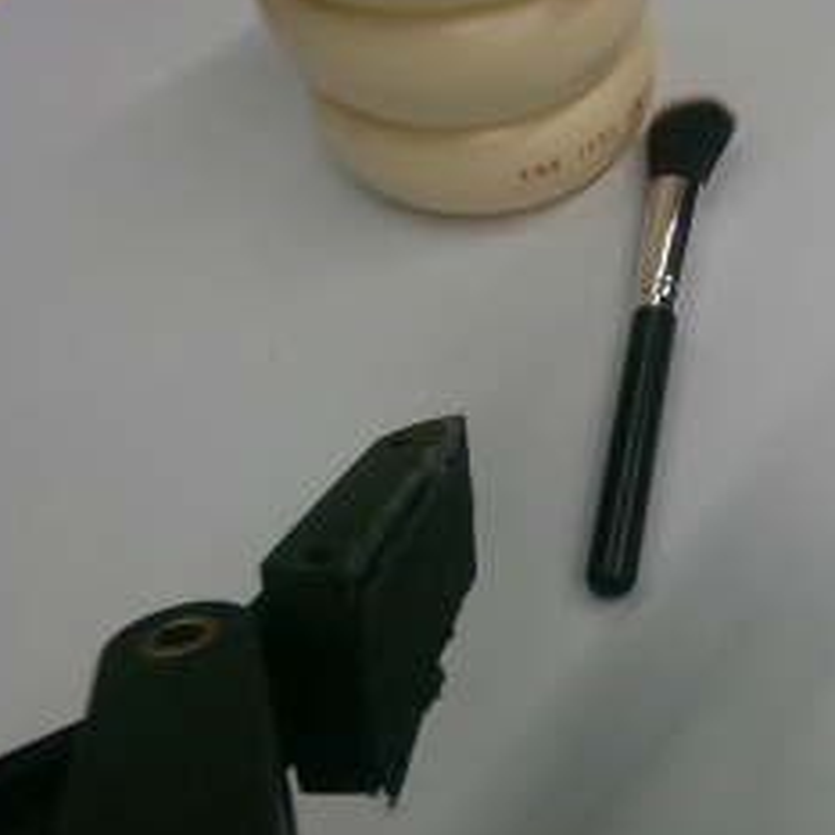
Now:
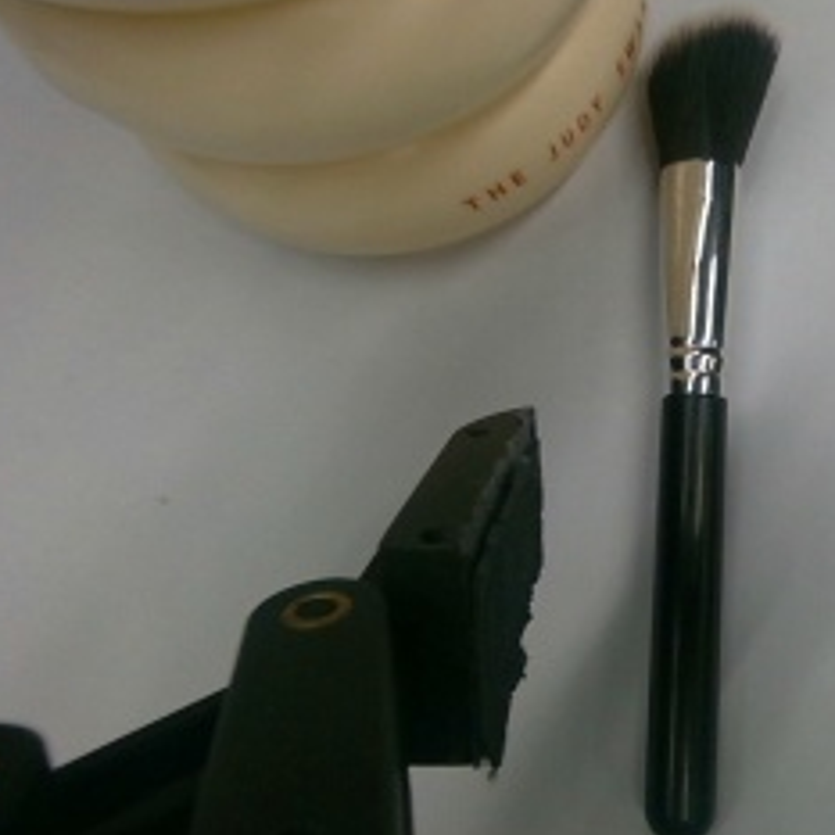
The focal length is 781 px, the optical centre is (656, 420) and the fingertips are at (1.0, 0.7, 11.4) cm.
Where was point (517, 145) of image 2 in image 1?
[559, 142]
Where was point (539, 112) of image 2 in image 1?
[575, 124]
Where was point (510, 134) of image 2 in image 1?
[556, 133]
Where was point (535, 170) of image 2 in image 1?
[568, 162]
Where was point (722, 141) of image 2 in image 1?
[694, 170]
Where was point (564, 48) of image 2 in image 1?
[596, 89]
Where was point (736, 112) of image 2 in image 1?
[704, 155]
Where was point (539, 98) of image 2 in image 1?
[577, 114]
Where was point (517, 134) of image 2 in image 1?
[560, 134]
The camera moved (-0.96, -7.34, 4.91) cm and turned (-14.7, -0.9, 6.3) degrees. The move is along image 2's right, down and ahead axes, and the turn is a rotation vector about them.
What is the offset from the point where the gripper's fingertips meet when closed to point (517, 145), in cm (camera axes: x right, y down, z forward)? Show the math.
In image 1: (559, 142)
Lens distortion: small
Corrected for the turn = (559, 142) rotated by (14.7, 0.9, -6.3) degrees = (513, -97)
Shift in y = -97 - 145 = -242 px
Pixels from centre = -97 - 420 = -517 px
Depth = (focal length * move down - pixels from centre * move ahead) / shift = (781 * (-7.34) - (-517) * 4.91) / (-242) = (-5732.54 - (-2538.47)) / (-242) = -3194.07 / (-242) = 13.2 cm
Right of the camera = (x - centre x) * depth / focal length = (517 - 656) * 13.2 / 781 = -2.3 cm
Down from the camera = (y - centre y) * depth / focal length = (145 - 420) * 13.2 / 781 = -4.6 cm
Offset = (right, down, depth) - fingertips = (-2.3, -4.6, 13.2) - (1.0, 0.7, 11.4) = (-3.3, -5.3, 1.8) cm
Is that point where the fingertips would close? no
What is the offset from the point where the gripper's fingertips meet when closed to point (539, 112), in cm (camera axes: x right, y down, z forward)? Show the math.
In image 1: (575, 124)
Lens distortion: small
Corrected for the turn = (575, 124) rotated by (14.7, 0.9, -6.3) degrees = (528, -122)
Shift in y = -122 - 112 = -234 px
Pixels from centre = -122 - 420 = -542 px
Depth = (focal length * move down - pixels from centre * move ahead) / shift = (781 * (-7.34) - (-542) * 4.91) / (-234) = (-5732.54 - (-2661.22)) / (-234) = -3071.32 / (-234) = 13.1 cm
Right of the camera = (x - centre x) * depth / focal length = (539 - 656) * 13.1 / 781 = -2.0 cm
Down from the camera = (y - centre y) * depth / focal length = (112 - 420) * 13.1 / 781 = -5.2 cm
Offset = (right, down, depth) - fingertips = (-2.0, -5.2, 13.1) - (1.0, 0.7, 11.4) = (-3.0, -5.9, 1.7) cm
Is that point where the fingertips would close? no
